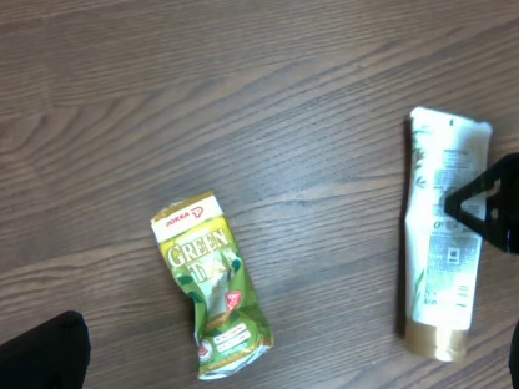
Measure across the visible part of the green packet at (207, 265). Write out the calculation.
Physical size ≈ 12.8 cm
Edge pixels: (187, 199), (239, 368)
Size in pixels = sqrt((239 - 187)^2 + (368 - 199)^2) = 177 px
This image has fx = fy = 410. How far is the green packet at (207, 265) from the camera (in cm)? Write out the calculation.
Depth = focal length * physical size / size in pixels = 410 * 12.8 / 177 = 29.6 cm
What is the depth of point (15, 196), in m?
0.332
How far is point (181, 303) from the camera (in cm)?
33.6
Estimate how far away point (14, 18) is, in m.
0.353
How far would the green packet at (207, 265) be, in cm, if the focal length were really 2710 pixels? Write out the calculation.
Depth = focal length * physical size / size in pixels = 2710 * 12.8 / 177 = 196.0 cm
